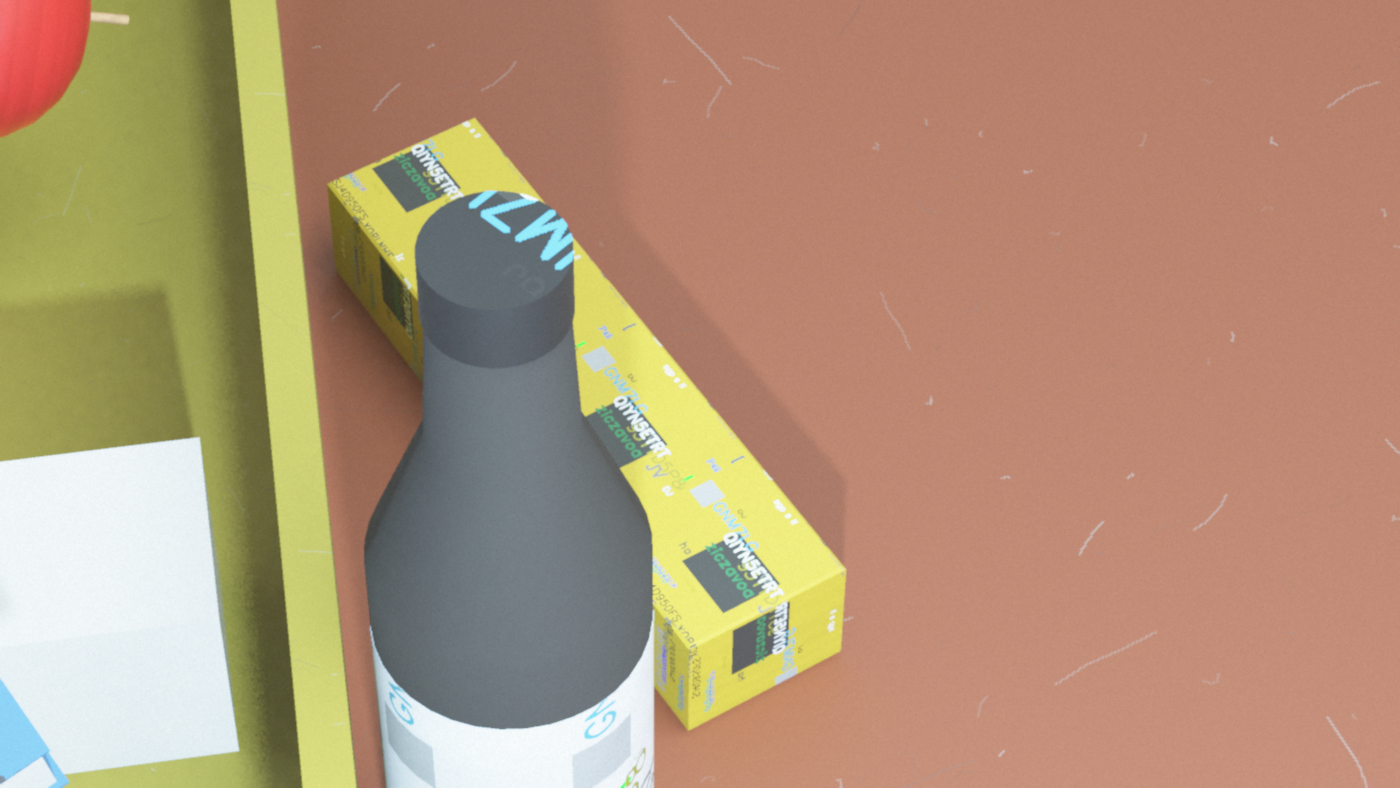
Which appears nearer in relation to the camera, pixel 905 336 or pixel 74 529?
pixel 74 529

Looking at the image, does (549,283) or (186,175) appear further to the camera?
(186,175)

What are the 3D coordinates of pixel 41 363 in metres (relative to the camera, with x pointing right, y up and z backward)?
(-0.172, 0.008, -0.988)

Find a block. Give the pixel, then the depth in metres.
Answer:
[115, 606], 0.871 metres

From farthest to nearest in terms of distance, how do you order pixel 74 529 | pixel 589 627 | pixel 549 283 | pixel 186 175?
pixel 186 175 > pixel 74 529 > pixel 589 627 > pixel 549 283

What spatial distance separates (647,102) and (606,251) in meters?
0.057

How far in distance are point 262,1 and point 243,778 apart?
0.613 ft

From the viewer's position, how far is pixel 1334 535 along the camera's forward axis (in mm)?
960

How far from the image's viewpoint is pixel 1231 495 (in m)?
0.968

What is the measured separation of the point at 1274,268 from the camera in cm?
101.7

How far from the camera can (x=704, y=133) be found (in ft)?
3.433

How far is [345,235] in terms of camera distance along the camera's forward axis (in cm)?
99.1

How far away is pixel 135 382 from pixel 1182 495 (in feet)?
0.895

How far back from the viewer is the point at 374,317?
39.36 inches

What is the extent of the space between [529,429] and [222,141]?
1.092ft

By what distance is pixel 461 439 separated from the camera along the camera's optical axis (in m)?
0.733

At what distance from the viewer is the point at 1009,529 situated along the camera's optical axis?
3.149ft

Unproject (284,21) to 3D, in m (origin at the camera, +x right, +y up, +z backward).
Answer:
(-0.118, 0.106, -1.072)
